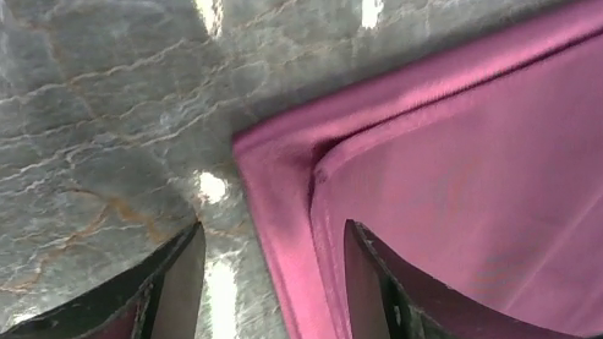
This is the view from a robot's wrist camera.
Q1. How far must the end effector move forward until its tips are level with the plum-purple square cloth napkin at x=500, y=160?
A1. 4.6 cm.

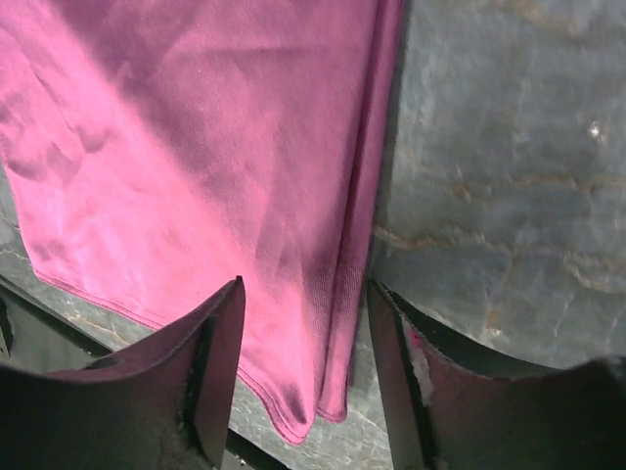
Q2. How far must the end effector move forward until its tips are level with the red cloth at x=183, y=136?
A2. 6.2 cm.

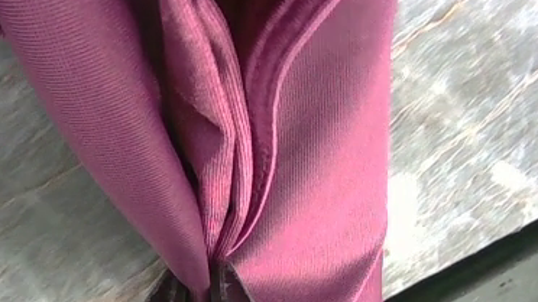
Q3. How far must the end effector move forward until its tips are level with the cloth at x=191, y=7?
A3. 1.3 cm.

